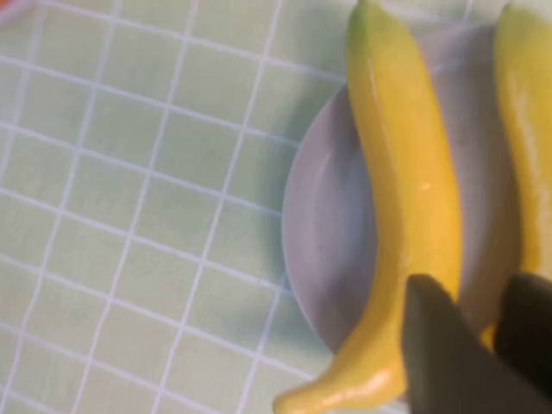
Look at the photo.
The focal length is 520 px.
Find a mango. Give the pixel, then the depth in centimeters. can't see any mango
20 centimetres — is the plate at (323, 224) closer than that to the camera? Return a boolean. false
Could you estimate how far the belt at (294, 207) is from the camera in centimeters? no belt in view
